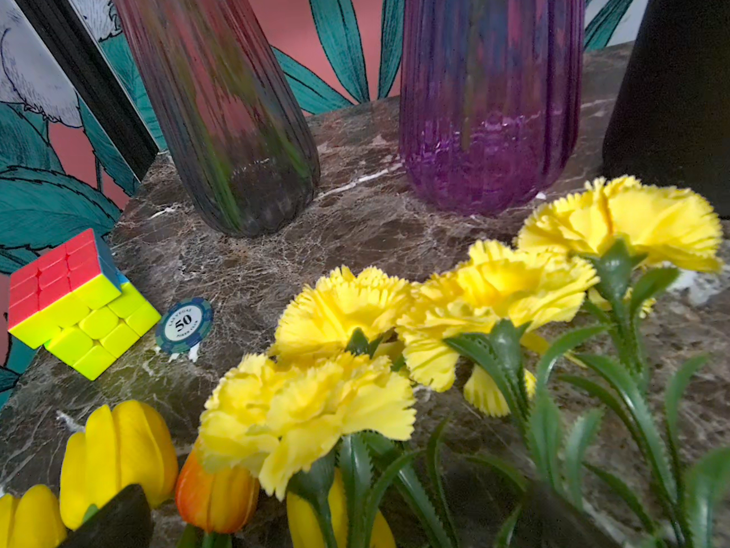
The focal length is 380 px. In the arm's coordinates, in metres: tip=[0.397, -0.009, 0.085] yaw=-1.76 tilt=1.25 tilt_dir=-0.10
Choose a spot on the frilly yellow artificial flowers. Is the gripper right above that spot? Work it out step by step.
Frilly yellow artificial flowers: pixel (328, 416)
Spot straight below the gripper: (356, 534)
Gap right in the image ~ -0.001 m
Gap up in the image ~ 0.021 m
Image right, in the arm's axes = (cos(yaw), sin(yaw)) = (cos(-1.76), sin(-1.76)) = (-0.188, -0.982)
Image up, in the arm's axes = (-sin(yaw), cos(yaw)) = (0.982, -0.188)
Move = gap right * image right + gap up * image up = -0.001 * (-0.188, -0.982) + 0.021 * (0.982, -0.188) = (0.021, -0.003) m
Goal = tip + move = (0.397, -0.009) + (0.021, -0.003) = (0.418, -0.012) m
Length of the move = sqrt(0.021**2 + (-0.003)**2) = 0.021 m
Lined up (within 0.02 m)? 0.021 >= 0.02, so no
